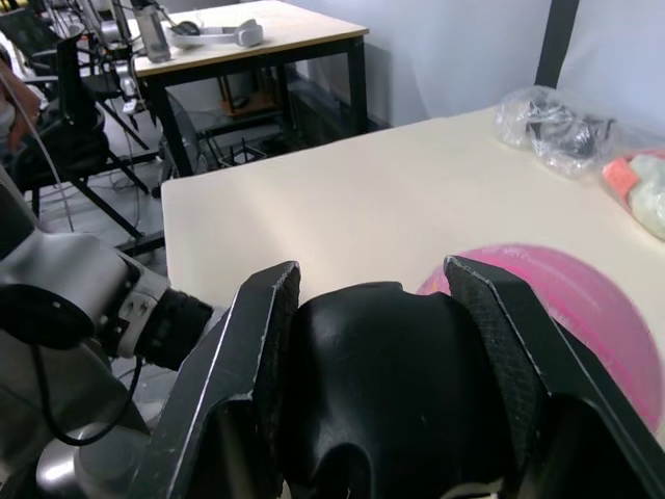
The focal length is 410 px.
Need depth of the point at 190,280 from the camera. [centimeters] 56.0
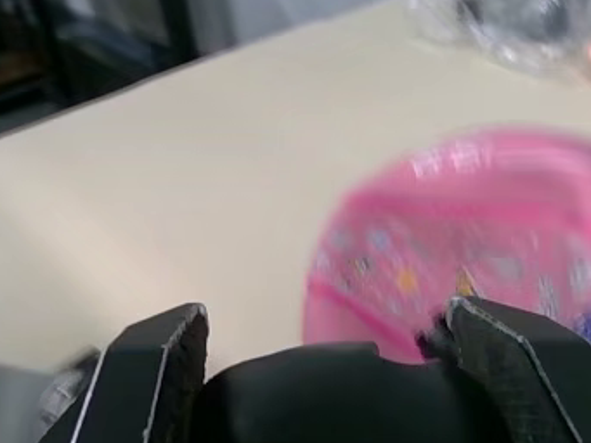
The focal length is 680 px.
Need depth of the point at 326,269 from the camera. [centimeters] 29.8
